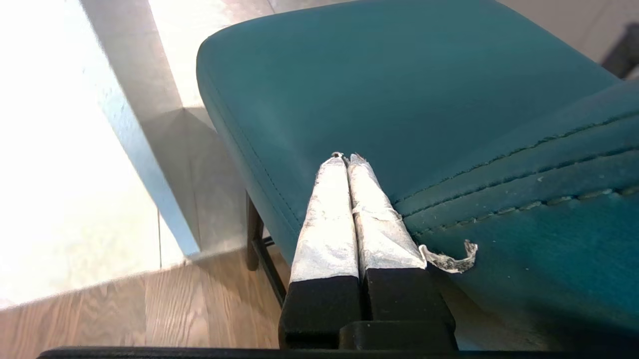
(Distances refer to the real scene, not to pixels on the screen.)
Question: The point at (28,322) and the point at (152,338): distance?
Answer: around 27.1 centimeters

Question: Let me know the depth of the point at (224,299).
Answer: around 78.8 centimeters

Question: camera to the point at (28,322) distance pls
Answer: around 70.2 centimeters

